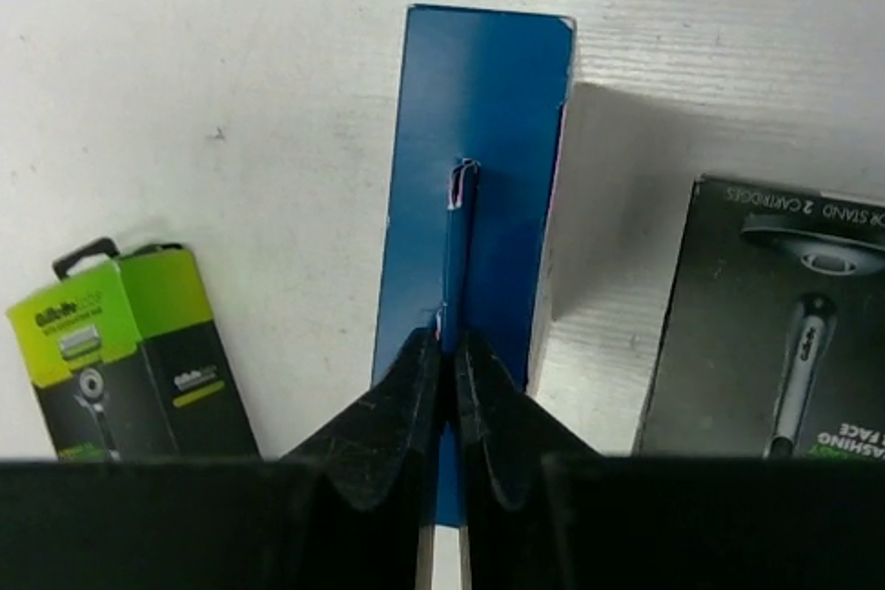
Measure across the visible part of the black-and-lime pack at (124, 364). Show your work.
True size ≈ 10.8 cm
Edge pixels: (38, 394), (217, 334)
Size in the image = √((217 - 38)² + (394 - 334)²) = 189 px
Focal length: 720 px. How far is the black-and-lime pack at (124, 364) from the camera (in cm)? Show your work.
Depth = focal length · true size / size in the image = 720 · 10.8 / 189 = 41.1 cm
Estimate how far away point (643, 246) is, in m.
0.318
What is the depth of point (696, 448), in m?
0.264
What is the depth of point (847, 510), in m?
0.032
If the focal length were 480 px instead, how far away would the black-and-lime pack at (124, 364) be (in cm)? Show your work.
Depth = focal length · true size / size in the image = 480 · 10.8 / 189 = 27.4 cm
